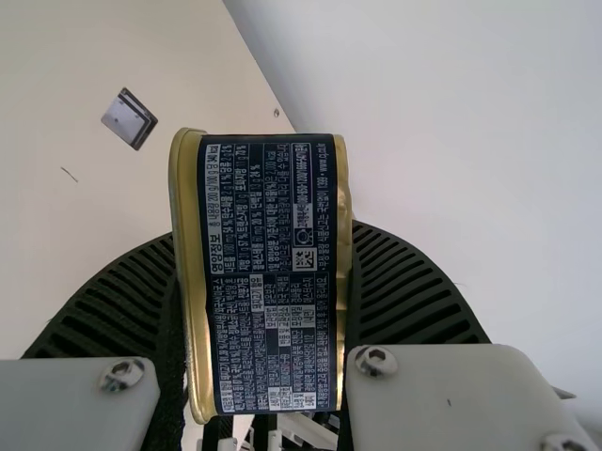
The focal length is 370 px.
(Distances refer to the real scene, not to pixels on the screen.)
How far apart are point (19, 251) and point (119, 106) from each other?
0.197 metres

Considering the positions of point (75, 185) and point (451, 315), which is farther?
point (75, 185)

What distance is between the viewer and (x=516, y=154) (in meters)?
0.597

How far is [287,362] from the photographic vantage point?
0.107 m

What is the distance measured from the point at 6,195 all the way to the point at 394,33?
0.526 m

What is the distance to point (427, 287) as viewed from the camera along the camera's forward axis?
9.6 cm

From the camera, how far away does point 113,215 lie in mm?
472

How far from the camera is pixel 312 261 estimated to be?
3.97 inches

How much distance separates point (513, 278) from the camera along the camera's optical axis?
886 mm

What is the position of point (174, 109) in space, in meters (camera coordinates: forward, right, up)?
(0.505, -0.175, 0.152)

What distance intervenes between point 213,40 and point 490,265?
79.1 centimetres

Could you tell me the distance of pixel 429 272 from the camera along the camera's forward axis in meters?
0.100

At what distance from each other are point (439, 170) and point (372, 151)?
139 millimetres

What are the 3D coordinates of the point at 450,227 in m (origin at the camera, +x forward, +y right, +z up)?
(0.848, 0.344, -0.019)

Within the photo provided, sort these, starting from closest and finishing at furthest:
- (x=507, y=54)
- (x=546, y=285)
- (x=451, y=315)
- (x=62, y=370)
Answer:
(x=62, y=370)
(x=451, y=315)
(x=507, y=54)
(x=546, y=285)

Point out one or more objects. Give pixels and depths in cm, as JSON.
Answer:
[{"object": "cream worktop", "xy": [112, 208], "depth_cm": 46.8}]

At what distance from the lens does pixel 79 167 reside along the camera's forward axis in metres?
0.420

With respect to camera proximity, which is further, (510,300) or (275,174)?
(510,300)
